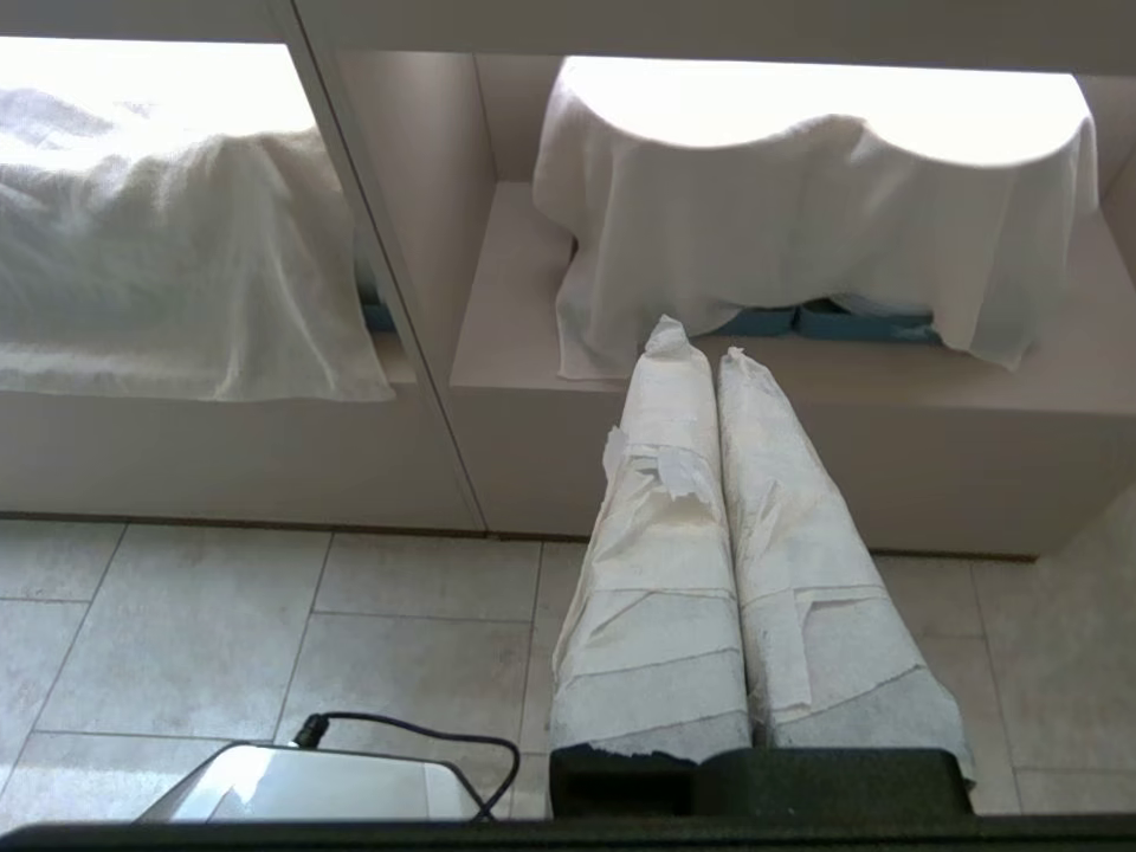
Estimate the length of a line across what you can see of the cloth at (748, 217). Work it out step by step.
Physical span ≈ 53.6 cm
Opposite edges: (550, 217), (1075, 217)
Span in pixels = 1075 − 550 = 525 px
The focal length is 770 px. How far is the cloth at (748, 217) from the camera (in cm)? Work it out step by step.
Distance = focal length × physical span / span in pixels = 770 × 53.6 / 525 = 78.6 cm
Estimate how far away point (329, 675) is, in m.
1.076
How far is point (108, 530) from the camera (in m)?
1.177
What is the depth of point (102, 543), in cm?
116.7
